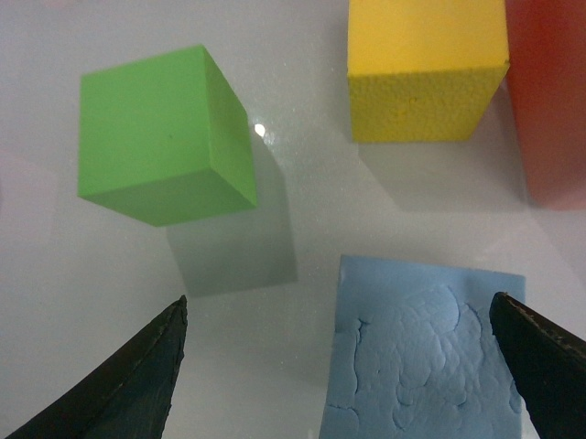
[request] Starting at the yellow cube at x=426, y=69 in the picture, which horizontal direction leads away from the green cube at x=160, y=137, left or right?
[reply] Right
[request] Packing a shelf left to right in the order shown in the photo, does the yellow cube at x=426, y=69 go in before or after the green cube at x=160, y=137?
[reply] After
